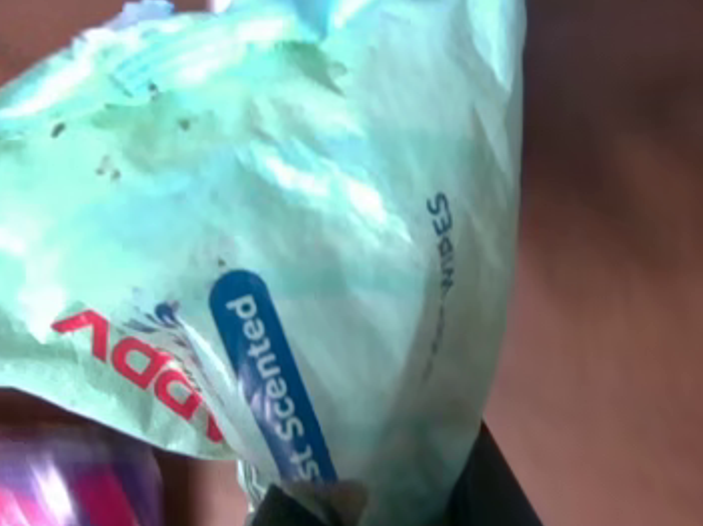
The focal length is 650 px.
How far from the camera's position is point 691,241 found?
219 mm

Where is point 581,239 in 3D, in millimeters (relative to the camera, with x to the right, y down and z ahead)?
(82, -9, 228)

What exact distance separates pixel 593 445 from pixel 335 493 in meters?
0.173

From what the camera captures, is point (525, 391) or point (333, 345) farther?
point (525, 391)

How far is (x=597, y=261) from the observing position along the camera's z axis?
8.91 inches

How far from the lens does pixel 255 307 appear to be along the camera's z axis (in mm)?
90

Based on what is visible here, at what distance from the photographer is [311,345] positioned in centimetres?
8.7

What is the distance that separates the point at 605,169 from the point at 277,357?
0.180 m

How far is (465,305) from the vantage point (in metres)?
0.090

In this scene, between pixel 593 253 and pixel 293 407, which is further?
pixel 593 253

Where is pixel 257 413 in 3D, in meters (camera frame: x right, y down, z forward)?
(-0.012, 0.019, 0.085)

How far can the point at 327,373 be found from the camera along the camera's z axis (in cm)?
8.5

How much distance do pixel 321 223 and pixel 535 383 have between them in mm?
155

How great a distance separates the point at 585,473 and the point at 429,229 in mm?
165

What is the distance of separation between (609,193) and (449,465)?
173 mm

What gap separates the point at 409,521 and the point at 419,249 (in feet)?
0.119

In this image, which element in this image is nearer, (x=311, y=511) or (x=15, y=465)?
(x=311, y=511)

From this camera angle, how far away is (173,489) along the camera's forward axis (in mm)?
259

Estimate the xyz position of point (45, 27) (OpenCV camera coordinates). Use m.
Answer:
(-0.138, -0.107, 0.293)

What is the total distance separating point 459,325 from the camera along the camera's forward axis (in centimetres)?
8.8

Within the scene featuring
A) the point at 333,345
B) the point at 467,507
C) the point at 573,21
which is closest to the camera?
the point at 467,507

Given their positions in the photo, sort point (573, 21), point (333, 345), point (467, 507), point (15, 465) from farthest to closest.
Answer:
1. point (573, 21)
2. point (15, 465)
3. point (333, 345)
4. point (467, 507)

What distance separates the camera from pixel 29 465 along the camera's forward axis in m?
0.213
